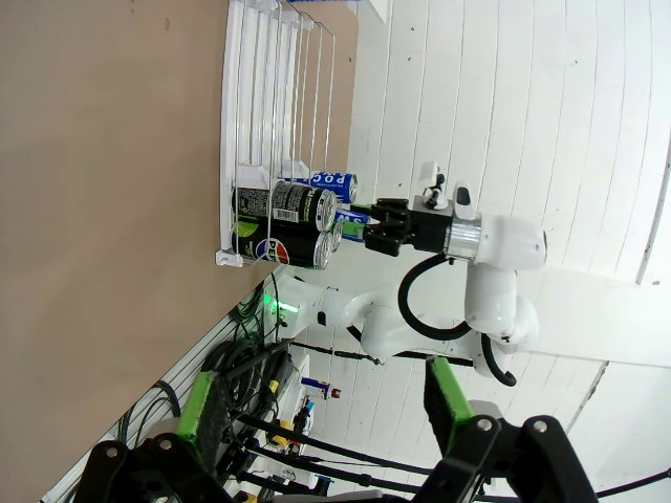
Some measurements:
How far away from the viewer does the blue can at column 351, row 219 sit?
Its depth is about 64.2 centimeters.
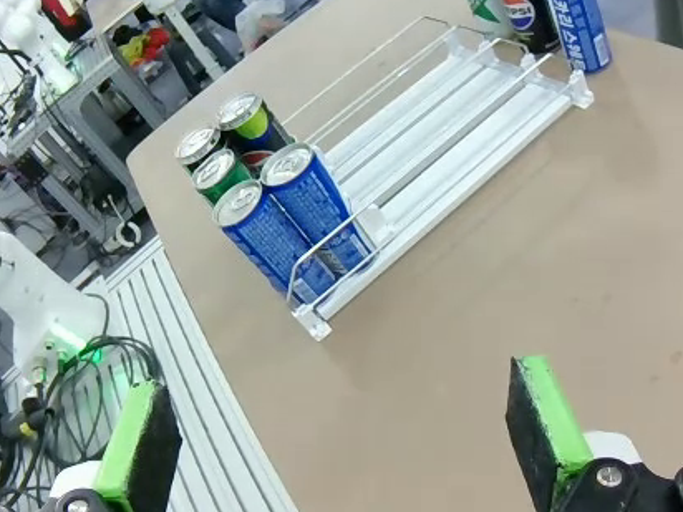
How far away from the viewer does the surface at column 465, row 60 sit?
Its depth is about 72.9 centimeters.
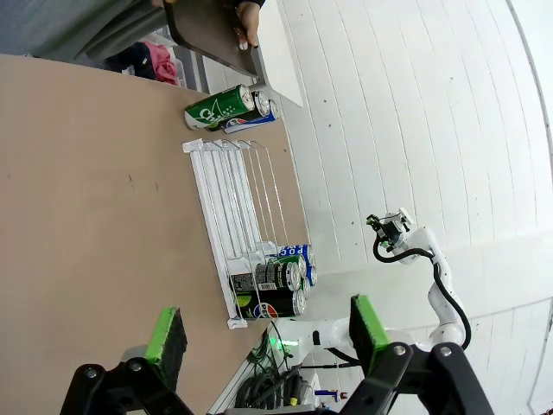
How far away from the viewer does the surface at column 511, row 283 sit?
Its depth is about 181.2 centimeters.
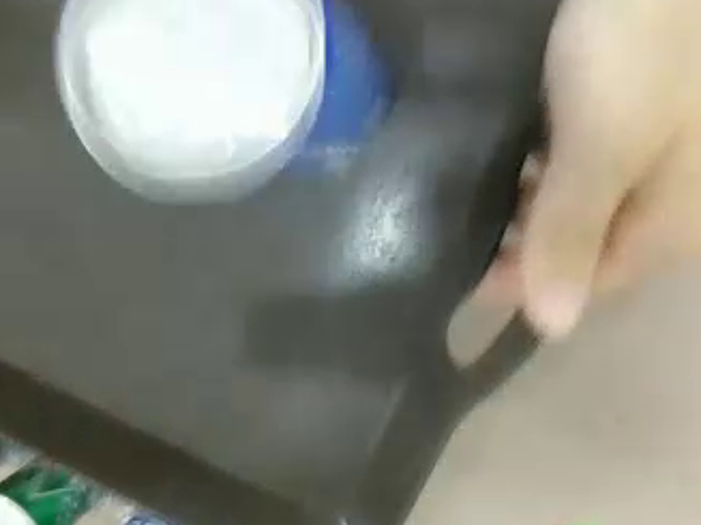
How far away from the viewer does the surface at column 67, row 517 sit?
Its depth is about 44.7 centimeters.
